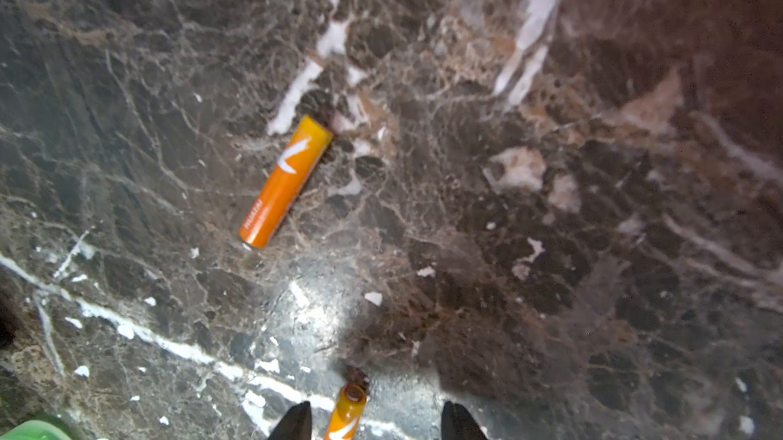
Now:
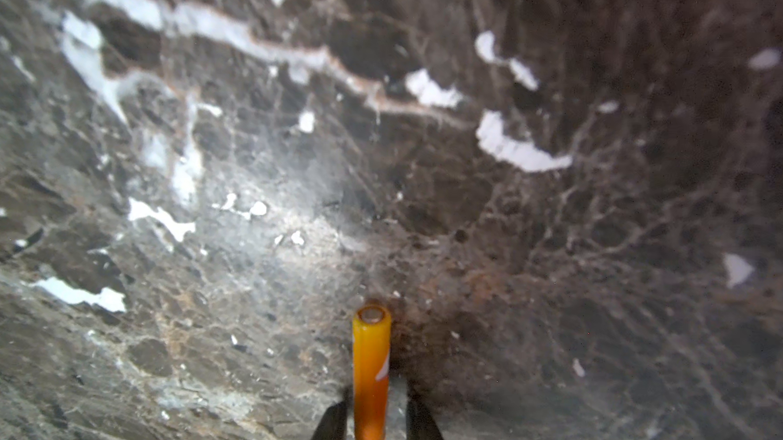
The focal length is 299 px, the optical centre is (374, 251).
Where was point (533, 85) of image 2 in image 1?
out of view
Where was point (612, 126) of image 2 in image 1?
out of view
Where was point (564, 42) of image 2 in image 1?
[527, 435]
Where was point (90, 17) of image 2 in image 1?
[262, 394]
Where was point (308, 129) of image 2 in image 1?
out of view
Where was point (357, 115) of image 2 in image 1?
out of view
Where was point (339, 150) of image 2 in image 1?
out of view
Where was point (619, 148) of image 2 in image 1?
out of view
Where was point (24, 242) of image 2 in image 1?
out of view
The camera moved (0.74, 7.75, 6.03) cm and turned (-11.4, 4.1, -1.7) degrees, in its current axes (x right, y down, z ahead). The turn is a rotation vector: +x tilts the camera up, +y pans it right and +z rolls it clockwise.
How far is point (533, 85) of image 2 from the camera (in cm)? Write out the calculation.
Match in image 1: out of view, so can't triangulate
Depth by eye ~ 6.1 cm
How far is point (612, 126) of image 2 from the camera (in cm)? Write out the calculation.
Match in image 1: out of view, so can't triangulate
Depth by eye ~ 6.2 cm
